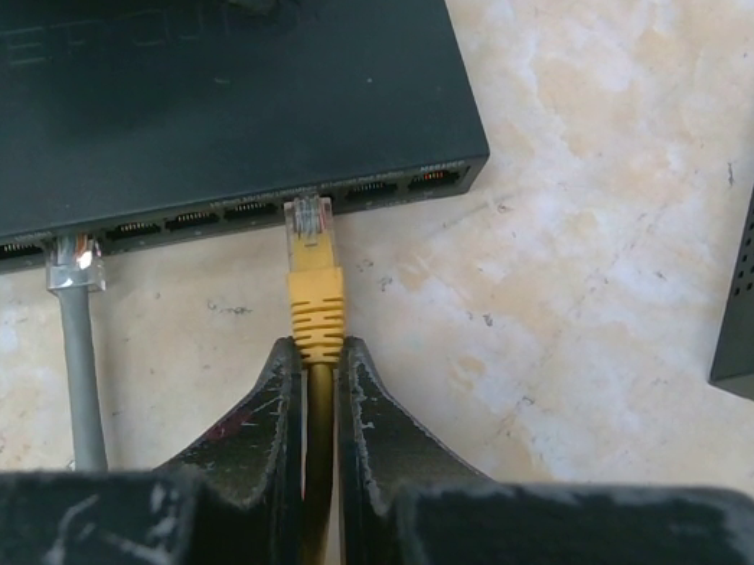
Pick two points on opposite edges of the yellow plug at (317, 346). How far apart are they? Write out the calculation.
Real size: about 7.9 cm
Edges: (313, 196), (323, 558)
Apparent size = sqrt((323 - 313)^2 + (558 - 196)^2) = 362 px
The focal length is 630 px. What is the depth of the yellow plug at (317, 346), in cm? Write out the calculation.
Depth = focal length * real size / apparent size = 630 * 7.9 / 362 = 13.7 cm
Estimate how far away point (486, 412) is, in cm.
15.4
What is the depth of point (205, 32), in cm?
15.7
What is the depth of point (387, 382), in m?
0.156
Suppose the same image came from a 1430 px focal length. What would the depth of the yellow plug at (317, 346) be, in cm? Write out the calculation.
Depth = focal length * real size / apparent size = 1430 * 7.9 / 362 = 31.2 cm
